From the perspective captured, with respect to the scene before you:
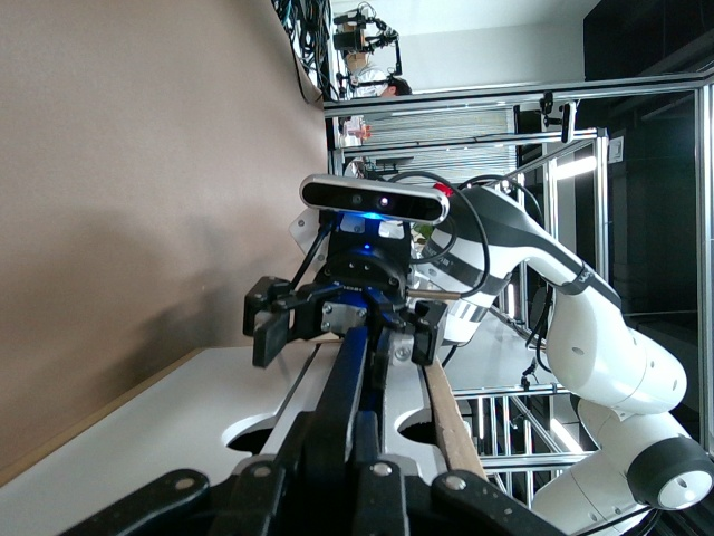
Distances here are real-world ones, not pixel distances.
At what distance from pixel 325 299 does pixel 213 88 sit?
0.323 meters

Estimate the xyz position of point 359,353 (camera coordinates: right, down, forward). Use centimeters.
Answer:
(0.0, 3.5, 18.5)

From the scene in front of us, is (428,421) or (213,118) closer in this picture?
(428,421)

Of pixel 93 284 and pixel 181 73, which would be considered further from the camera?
pixel 181 73

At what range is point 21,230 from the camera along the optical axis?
21.0cm

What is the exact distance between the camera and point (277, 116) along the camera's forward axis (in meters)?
0.757

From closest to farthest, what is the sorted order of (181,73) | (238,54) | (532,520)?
(532,520) < (181,73) < (238,54)

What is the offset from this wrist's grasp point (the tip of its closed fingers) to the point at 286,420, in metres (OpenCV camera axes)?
(-0.028, 0.013, 0.057)

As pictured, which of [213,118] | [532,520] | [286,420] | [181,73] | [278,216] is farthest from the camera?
[278,216]

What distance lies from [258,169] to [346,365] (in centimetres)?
51.0

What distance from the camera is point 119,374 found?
10.99 inches

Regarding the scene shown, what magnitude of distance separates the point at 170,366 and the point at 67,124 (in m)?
0.184

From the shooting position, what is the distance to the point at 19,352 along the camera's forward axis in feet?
0.670

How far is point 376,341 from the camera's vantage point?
0.809ft

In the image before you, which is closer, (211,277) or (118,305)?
(118,305)

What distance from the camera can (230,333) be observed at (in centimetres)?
47.6

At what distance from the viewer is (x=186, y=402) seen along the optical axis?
255 millimetres

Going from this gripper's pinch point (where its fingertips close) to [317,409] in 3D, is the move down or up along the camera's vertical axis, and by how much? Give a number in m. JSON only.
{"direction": "up", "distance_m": 0.018}

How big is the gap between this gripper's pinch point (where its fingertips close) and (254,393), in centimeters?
11.1

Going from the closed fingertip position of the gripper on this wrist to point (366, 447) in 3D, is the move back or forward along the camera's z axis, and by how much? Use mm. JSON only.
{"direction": "back", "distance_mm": 31}

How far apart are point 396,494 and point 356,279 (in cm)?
19.9

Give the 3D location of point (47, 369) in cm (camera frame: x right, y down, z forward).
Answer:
(-16.1, 5.0, 22.0)

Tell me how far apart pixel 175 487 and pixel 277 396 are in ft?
0.486

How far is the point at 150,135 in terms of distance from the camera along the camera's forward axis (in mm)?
334

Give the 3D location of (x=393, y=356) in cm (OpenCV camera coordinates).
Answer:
(2.1, 5.3, 27.2)

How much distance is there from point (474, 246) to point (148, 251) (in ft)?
1.069

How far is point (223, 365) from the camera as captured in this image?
1.060 feet
